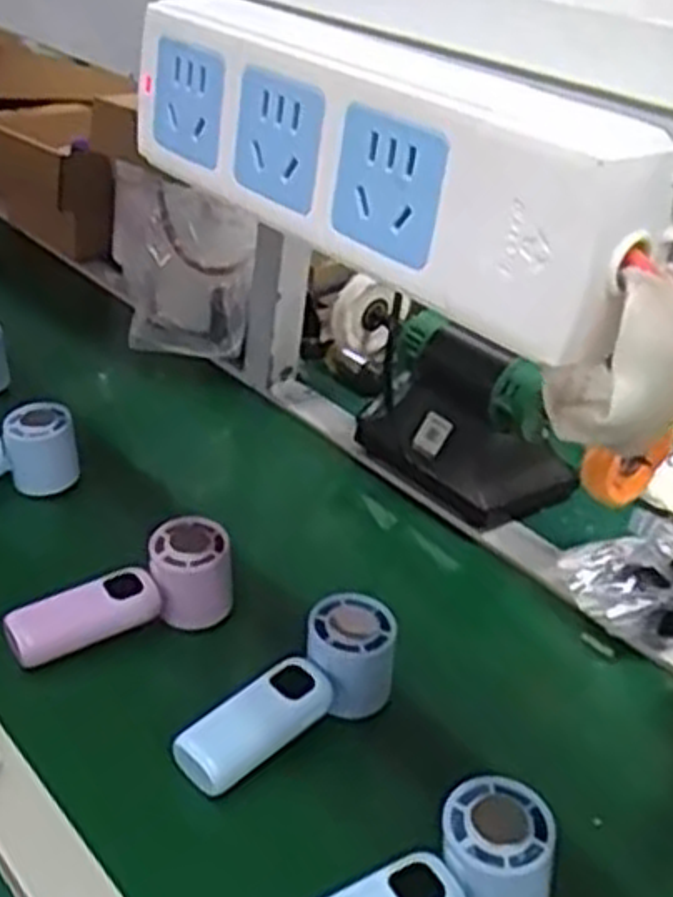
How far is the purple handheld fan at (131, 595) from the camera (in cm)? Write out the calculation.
Edge pixels: (3, 618), (232, 566)
Actual size ≈ 15.7 cm
Apparent size = √((232 - 3)² + (618 - 566)²) = 235 px
Focal length ≈ 1080 px
Distance = focal length · actual size / apparent size = 1080 · 15.7 / 235 = 72.2 cm
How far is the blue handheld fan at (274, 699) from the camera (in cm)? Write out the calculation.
Edge pixels: (201, 793), (392, 611)
Actual size ≈ 15.9 cm
Apparent size = √((392 - 201)² + (793 - 611)²) = 264 px
Distance = focal length · actual size / apparent size = 1080 · 15.9 / 264 = 65.0 cm
